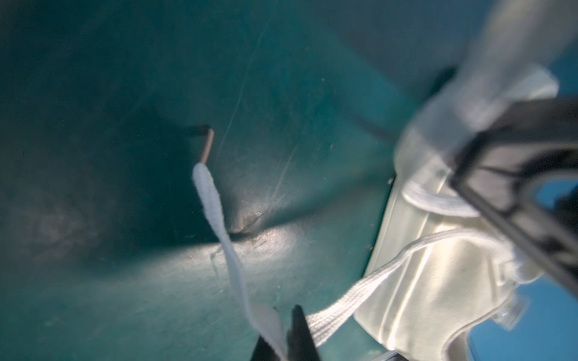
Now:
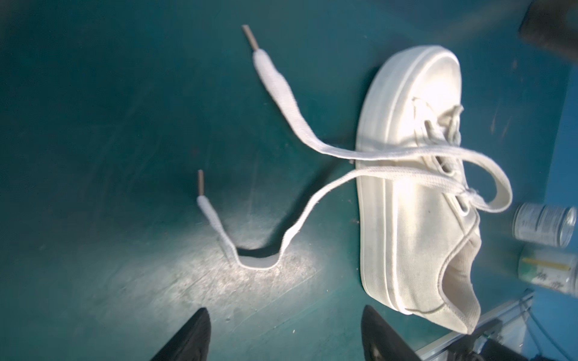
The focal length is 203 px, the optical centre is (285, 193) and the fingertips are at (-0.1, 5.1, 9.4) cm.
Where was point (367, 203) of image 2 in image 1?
[391, 235]
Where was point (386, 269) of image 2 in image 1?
[390, 309]
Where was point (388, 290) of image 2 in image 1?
[383, 328]
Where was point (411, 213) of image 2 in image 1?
[442, 265]
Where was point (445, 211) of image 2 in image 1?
[483, 277]
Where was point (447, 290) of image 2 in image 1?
[451, 353]
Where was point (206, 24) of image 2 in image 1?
out of view
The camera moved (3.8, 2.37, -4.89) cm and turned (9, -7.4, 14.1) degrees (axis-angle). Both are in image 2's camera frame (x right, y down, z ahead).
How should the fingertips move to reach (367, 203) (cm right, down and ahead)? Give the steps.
Same point in image 1: (391, 235)
Lens distortion: small
With the camera's turn undone = (391, 235) rotated by (-9, 7.4, -14.1) degrees = (444, 240)
Disparity in x = 444 - 367 = 77 px
Pixels from centre = 444 - 285 = 159 px
Depth = (focal length * move right - pixels from centre * move ahead) / disparity = (203 * 3.8 - 159 * (-4.89)) / 77 = (771.4 - (-777.51)) / 77 = 1548.91 / 77 = 20.1 cm
Right of the camera = (x - centre x) * depth / focal length = (367 - 285) * 20.1 / 203 = 8.1 cm
Down from the camera = (y - centre y) * depth / focal length = (203 - 193) * 20.1 / 203 = 1.0 cm
From the fingertips = (right, down, depth) - fingertips = (8.1, 1.0, 20.1) - (-0.1, 5.1, 9.4) = (8.2, -4.1, 10.7) cm
Is that point where the fingertips would close? no
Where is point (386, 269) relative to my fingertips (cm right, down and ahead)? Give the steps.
Same point in image 1: (390, 309)
Lens distortion: small
With the camera's turn undone = (390, 309) rotated by (-9, 7.4, -14.1) degrees = (476, 329)
Disparity in x = 476 - 386 = 90 px
Pixels from centre = 476 - 285 = 191 px
Depth = (focal length * move right - pixels from centre * move ahead) / disparity = (203 * 3.8 - 191 * (-4.89)) / 90 = (771.4 - (-933.99)) / 90 = 1705.39 / 90 = 18.9 cm
Right of the camera ~ 9.5 cm
Down from the camera ~ 6.6 cm
From the fingertips = (right, down, depth) - fingertips = (9.5, 6.6, 18.9) - (-0.1, 5.1, 9.4) = (9.6, 1.5, 9.5) cm
Is that point where the fingertips would close? no
